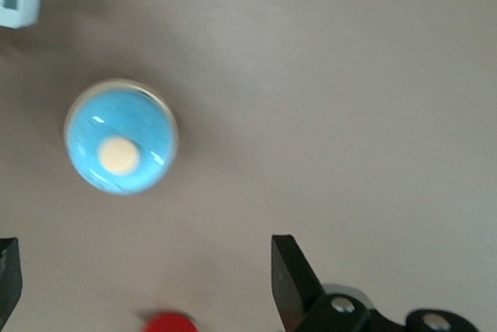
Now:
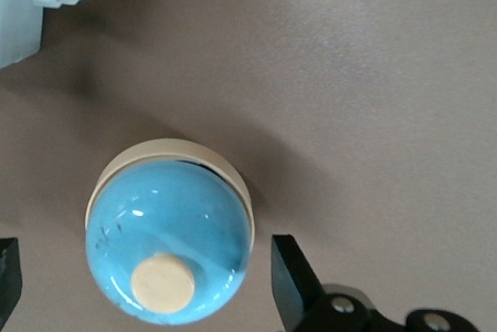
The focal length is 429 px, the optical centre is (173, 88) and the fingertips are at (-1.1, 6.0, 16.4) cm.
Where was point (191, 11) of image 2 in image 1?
out of view
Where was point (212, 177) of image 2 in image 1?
[150, 99]
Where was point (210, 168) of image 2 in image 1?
[148, 96]
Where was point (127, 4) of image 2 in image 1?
out of view
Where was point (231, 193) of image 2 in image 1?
[161, 109]
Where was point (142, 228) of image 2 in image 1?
[105, 124]
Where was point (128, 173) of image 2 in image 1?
[95, 95]
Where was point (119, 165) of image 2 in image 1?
[88, 94]
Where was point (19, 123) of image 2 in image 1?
[20, 70]
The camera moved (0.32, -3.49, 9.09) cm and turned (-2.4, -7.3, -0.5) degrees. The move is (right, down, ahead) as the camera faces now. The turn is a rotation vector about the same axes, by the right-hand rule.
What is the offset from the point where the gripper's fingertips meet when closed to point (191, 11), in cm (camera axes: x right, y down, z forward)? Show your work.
Match in image 1: out of view, so can't triangulate
Depth by eye: about 15.1 cm
Right of the camera = (x - centre x) * depth / focal length = (191 - 173) * 15.1 / 429 = 0.6 cm
Down from the camera = (y - centre y) * depth / focal length = (11 - 88) * 15.1 / 429 = -2.7 cm
From the fingertips = (right, down, depth) - fingertips = (0.6, -2.7, 15.1) - (-1.1, 6.0, 16.4) = (1.7, -8.7, -1.3) cm
Between the fingers? no
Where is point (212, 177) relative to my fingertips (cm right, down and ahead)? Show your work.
Match in image 1: (150, 99)
Lens distortion: small
Corrected for the turn = (150, 99) rotated by (2.4, 7.3, 0.5) degrees = (205, 81)
Parallax in y = 81 - 177 = -96 px
Pixels from centre = 81 - 88 = -7 px
Depth = (focal length * move down - pixels from centre * move ahead) / parallax = (429 * (-3.49) - (-7) * 9.09) / (-96) = (-1497.21 - (-63.63)) / (-96) = -1433.58 / (-96) = 14.9 cm
Right of the camera = (x - centre x) * depth / focal length = (212 - 173) * 14.9 / 429 = 1.4 cm
Down from the camera = (y - centre y) * depth / focal length = (177 - 88) * 14.9 / 429 = 3.1 cm
From the fingertips = (right, down, depth) - fingertips = (1.4, 3.1, 14.9) - (-1.1, 6.0, 16.4) = (2.5, -2.9, -1.5) cm
Between the fingers? no
